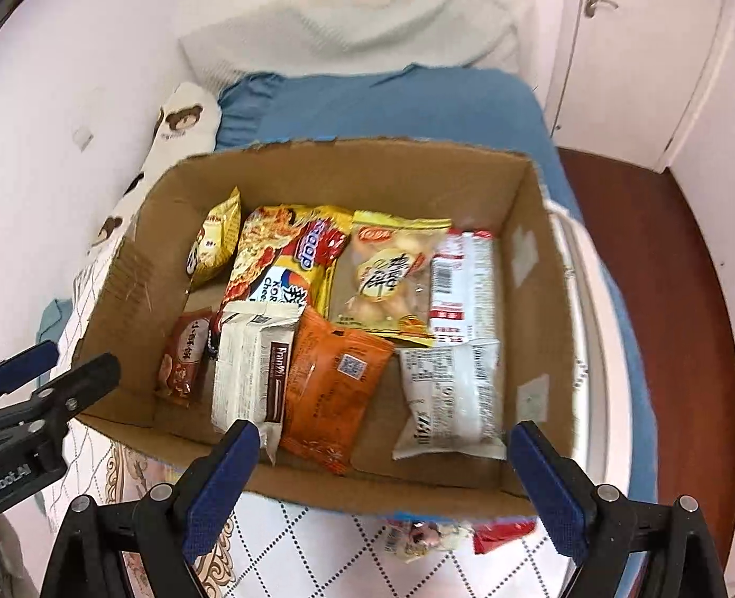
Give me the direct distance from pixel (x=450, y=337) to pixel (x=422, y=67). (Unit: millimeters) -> 1351 mm
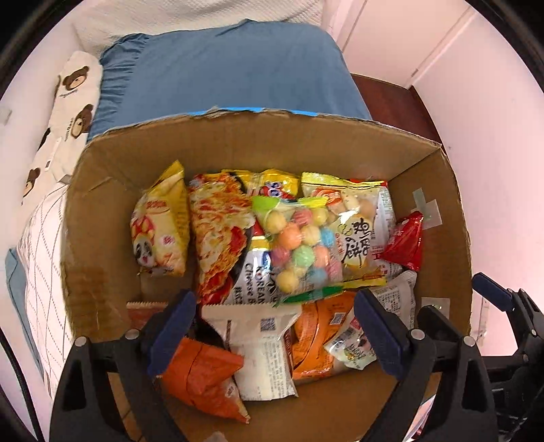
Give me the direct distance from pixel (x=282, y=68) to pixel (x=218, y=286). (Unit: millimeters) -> 893 mm
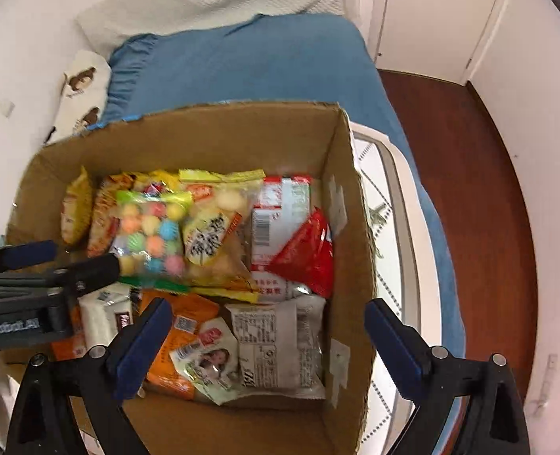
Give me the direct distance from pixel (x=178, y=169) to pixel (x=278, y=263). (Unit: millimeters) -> 139 mm
